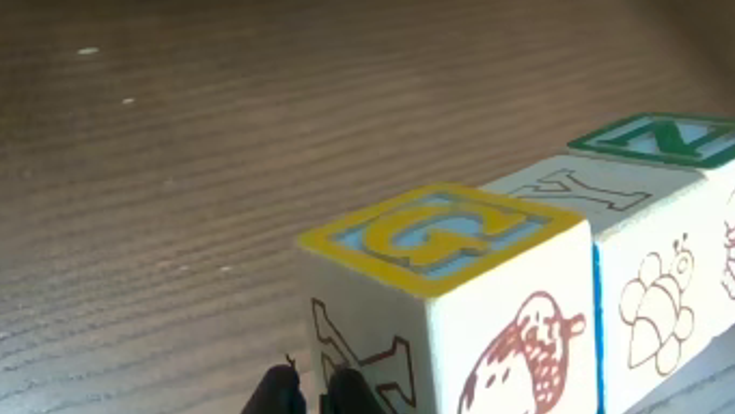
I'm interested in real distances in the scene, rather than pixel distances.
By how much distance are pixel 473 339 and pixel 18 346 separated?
14.0 centimetres

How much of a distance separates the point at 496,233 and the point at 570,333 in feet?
0.060

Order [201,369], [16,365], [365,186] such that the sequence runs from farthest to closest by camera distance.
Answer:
[365,186] > [201,369] > [16,365]

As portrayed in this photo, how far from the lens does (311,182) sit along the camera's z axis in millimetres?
231

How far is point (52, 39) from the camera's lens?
0.183 metres

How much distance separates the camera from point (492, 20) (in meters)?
0.278

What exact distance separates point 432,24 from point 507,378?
0.619 ft

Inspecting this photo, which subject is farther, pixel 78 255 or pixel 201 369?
pixel 201 369

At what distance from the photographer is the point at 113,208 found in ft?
0.636

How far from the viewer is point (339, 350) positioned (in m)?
0.102

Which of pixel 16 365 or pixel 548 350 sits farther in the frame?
pixel 16 365

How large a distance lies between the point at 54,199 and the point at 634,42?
266 millimetres

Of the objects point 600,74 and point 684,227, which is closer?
point 684,227

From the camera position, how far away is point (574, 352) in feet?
0.343

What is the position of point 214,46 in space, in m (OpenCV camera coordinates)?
(-0.047, -0.050, 0.211)

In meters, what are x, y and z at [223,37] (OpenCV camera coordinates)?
(-0.045, -0.053, 0.212)

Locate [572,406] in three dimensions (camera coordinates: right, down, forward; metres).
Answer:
(0.029, 0.029, 0.106)

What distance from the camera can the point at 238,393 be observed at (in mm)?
217

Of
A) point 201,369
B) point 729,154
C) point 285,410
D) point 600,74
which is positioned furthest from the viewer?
point 600,74

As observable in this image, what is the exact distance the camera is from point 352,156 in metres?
0.240

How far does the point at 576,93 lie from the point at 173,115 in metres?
0.182

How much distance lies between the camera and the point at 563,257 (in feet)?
0.327

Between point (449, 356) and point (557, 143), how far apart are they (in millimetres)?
229
